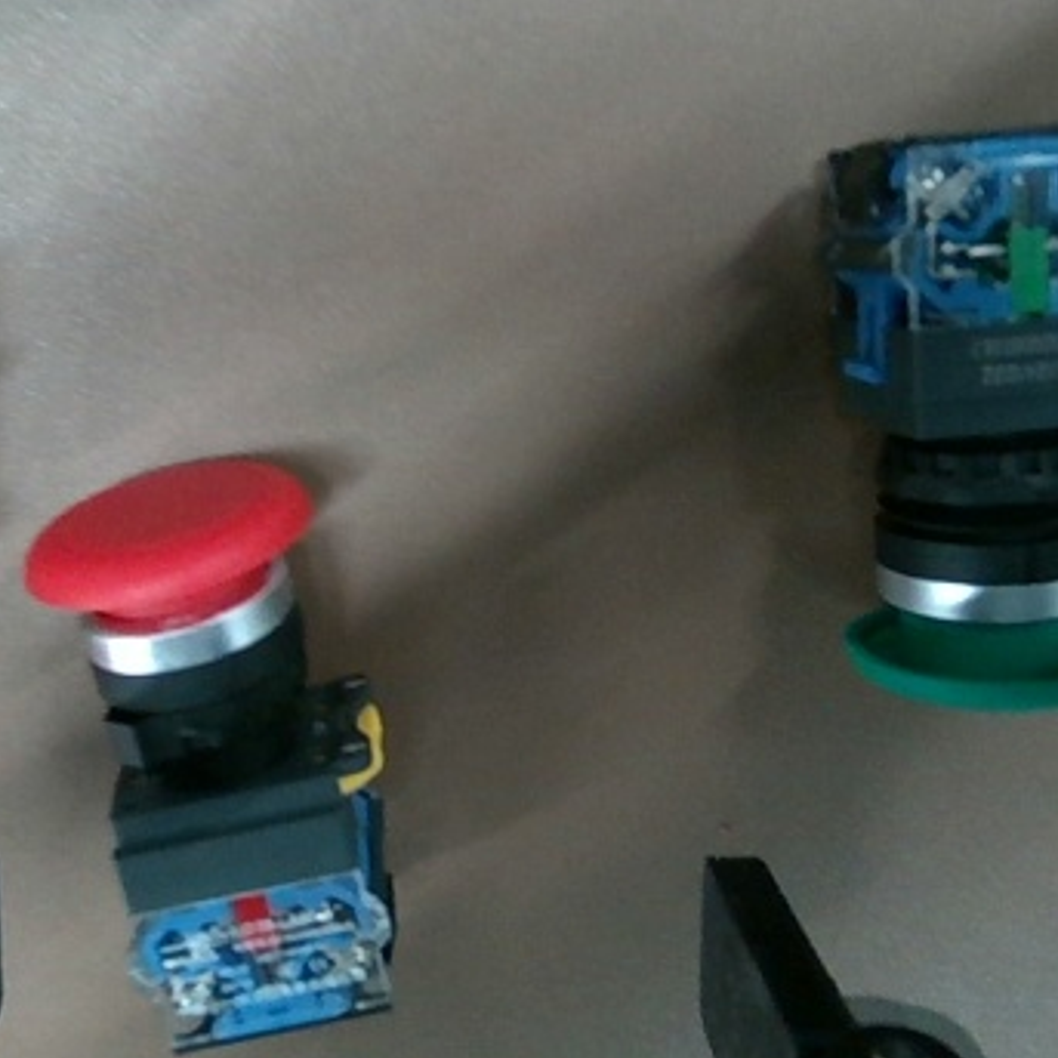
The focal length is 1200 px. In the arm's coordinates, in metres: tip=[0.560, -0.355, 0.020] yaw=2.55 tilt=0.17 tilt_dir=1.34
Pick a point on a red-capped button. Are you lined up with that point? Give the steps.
Red-capped button: at (168, 547)
Where the gripper would land: (354, 881)
Error right in the image ≈ -0.022 m
Error up in the image ≈ 0.050 m
Image right, in the arm's axes = (cos(yaw), sin(yaw)) = (cos(2.55), sin(2.55)) = (-0.830, 0.558)
Image up, in the arm's axes = (-sin(yaw), cos(yaw)) = (-0.558, -0.830)
Move = error right * image right + error up * image up = -0.022 * (-0.830, 0.558) + 0.050 * (-0.558, -0.830) = (-0.010, -0.054) m
Goal = tip + move = (0.560, -0.355) + (-0.010, -0.054) = (0.550, -0.409) m
Length of the move = sqrt((-0.010)^2 + (-0.054)^2) = 0.055 m
Lined up (within 0.02 m)? 0.055 >= 0.02, so no
